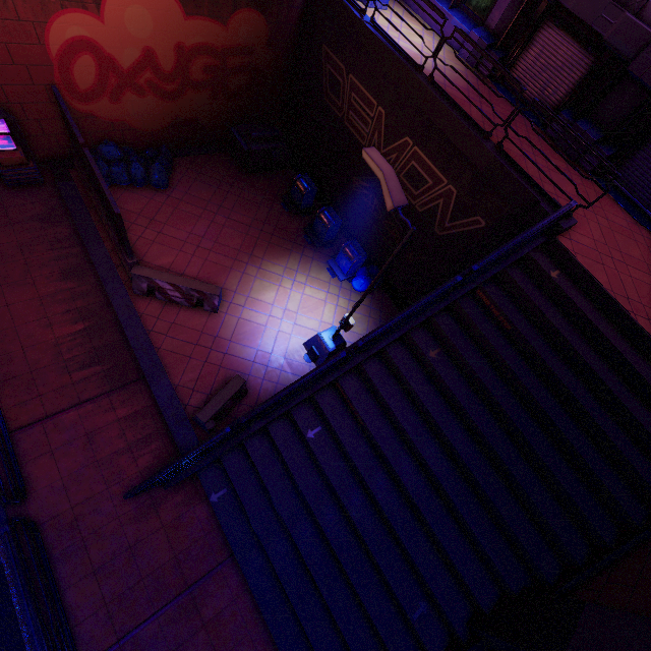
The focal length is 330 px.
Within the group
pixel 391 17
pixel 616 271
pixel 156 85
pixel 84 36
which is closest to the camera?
pixel 616 271

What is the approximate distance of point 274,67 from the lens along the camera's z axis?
1270 centimetres

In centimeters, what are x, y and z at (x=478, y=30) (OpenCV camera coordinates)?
(540, -1042, 1148)

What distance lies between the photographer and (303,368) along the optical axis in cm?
1046

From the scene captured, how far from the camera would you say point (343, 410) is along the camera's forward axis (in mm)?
8125

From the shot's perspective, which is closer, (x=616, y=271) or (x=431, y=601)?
(x=431, y=601)

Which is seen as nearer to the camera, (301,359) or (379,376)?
(379,376)

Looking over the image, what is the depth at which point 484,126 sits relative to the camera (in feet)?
32.1

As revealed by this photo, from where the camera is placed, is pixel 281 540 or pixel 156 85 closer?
pixel 281 540

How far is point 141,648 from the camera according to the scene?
6559mm

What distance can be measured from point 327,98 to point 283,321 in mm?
8664

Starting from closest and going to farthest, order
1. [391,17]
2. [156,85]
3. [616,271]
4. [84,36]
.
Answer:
[616,271], [84,36], [156,85], [391,17]

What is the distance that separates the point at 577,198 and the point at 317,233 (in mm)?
8453

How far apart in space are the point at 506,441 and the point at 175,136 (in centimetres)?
1522

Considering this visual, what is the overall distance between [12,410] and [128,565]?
4516 millimetres

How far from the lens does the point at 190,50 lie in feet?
35.2

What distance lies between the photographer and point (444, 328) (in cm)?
796

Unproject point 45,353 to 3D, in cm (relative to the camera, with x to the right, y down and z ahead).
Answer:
(-728, 73, 846)

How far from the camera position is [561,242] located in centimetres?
795

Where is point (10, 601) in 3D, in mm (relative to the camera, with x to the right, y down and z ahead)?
(-6234, 5468, 6445)

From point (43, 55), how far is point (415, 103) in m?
10.5

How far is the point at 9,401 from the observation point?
777cm

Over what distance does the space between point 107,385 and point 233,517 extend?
4720 mm
